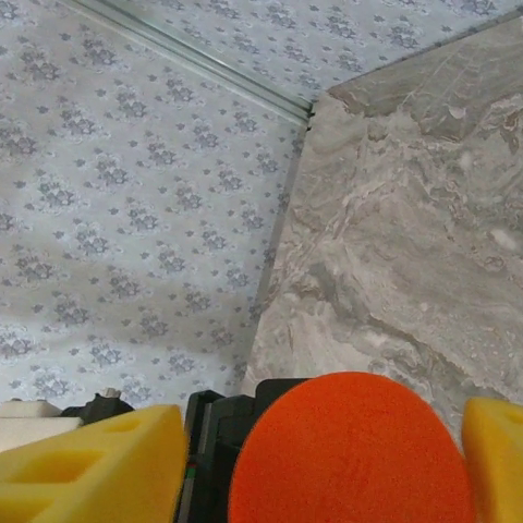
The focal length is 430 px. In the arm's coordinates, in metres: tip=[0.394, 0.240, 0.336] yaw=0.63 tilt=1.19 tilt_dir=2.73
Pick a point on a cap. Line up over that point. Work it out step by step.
Cap: at (351, 453)
Going straight down, the gripper lands at: (322, 423)
Gap right in the picture ≈ 0.009 m
Gap up in the picture ≈ -0.006 m
Picture right, in the arm's axes = (cos(yaw), sin(yaw)) = (cos(0.63), sin(0.63)) = (0.808, 0.589)
Picture up, in the arm's axes = (-sin(yaw), cos(yaw)) = (-0.589, 0.808)
Move = gap right × picture right + gap up × picture up = 0.009 × (0.808, 0.589) + (-0.006) × (-0.589, 0.808) = (0.011, 0.000) m
Goal = tip + move = (0.394, 0.240) + (0.011, 0.000) = (0.405, 0.240) m
Length of the move = √(0.011² + 0.000²) = 0.011 m
Lined up already (within 0.02 m)? 0.011 < 0.02, so yes
